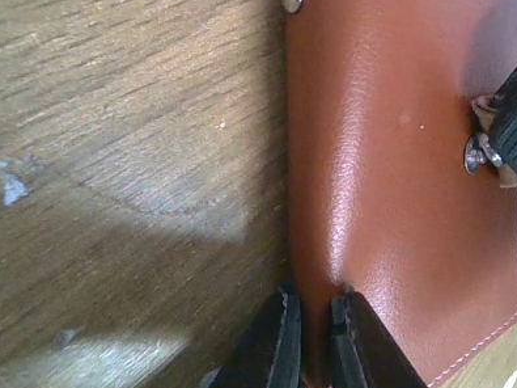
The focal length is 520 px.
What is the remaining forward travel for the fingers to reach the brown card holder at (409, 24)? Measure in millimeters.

13 millimeters from the fingertips.

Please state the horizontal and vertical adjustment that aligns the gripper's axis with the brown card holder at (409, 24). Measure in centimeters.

You'd move 1.6 centimeters to the right and 5.3 centimeters up.

